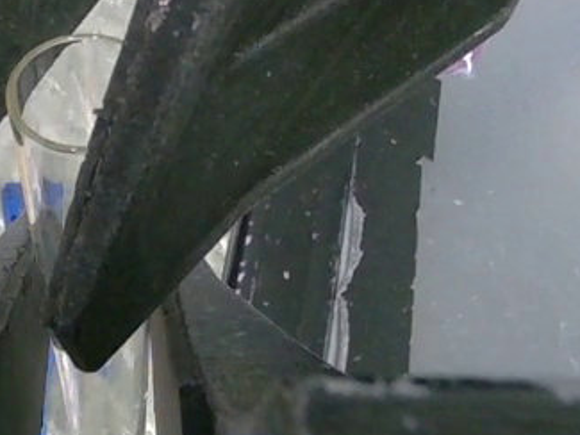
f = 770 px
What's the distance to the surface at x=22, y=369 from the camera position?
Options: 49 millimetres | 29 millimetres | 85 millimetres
85 millimetres

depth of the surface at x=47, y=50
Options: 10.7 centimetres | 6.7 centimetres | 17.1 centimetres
10.7 centimetres

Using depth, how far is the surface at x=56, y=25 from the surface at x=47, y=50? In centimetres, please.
0.4 centimetres

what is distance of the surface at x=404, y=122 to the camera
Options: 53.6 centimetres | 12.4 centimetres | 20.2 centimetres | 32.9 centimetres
53.6 centimetres

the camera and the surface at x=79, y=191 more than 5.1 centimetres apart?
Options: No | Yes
Yes

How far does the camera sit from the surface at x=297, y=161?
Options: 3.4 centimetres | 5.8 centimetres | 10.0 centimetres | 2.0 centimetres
10.0 centimetres

